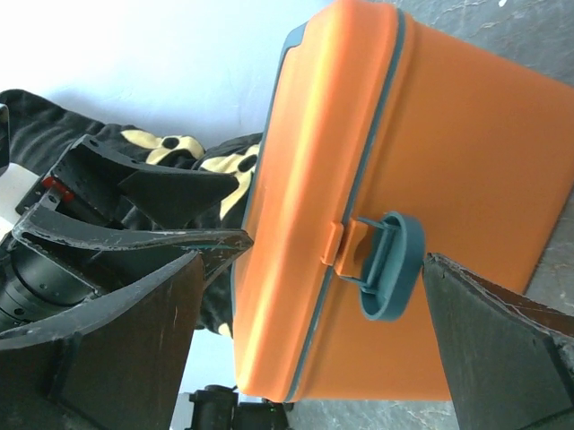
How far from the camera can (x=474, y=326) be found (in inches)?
3.87

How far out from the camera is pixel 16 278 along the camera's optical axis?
255mm

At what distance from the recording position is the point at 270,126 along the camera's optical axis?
27.4 cm

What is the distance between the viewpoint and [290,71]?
0.235 meters

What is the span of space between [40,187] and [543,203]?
0.304m

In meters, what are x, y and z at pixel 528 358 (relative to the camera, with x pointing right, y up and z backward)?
(0.048, -0.028, -0.073)

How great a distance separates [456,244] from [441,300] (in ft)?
0.269

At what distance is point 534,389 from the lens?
0.071 metres

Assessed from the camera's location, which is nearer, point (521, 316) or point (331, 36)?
point (521, 316)

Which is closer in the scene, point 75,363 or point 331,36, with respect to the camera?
point 75,363

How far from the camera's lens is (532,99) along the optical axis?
0.180 metres

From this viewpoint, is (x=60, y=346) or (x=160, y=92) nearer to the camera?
(x=60, y=346)

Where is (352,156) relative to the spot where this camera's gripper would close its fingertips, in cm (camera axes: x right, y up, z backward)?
(1.9, 4.3, -2.0)

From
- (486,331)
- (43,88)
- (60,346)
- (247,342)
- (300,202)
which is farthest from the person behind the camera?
(43,88)

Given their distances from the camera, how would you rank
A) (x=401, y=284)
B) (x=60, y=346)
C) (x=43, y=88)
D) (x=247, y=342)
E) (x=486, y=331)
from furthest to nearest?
1. (x=43, y=88)
2. (x=247, y=342)
3. (x=401, y=284)
4. (x=486, y=331)
5. (x=60, y=346)

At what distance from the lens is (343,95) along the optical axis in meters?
0.162

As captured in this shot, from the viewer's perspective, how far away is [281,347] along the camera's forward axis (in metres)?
0.198

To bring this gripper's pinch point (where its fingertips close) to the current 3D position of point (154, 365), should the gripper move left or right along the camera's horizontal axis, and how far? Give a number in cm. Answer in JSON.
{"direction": "left", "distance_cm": 4.6}

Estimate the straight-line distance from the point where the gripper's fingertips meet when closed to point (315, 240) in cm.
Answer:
3.2

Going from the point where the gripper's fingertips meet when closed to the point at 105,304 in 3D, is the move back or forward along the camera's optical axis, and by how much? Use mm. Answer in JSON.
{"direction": "back", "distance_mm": 52}

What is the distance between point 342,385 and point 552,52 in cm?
24.3

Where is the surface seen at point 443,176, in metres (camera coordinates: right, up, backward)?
(0.076, 0.019, -0.182)

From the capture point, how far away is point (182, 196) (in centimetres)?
32.6

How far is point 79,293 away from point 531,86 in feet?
0.928

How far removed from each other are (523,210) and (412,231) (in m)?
0.088

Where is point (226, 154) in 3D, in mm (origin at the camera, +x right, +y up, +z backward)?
(-98, 100, -650)

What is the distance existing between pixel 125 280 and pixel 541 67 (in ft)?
0.965
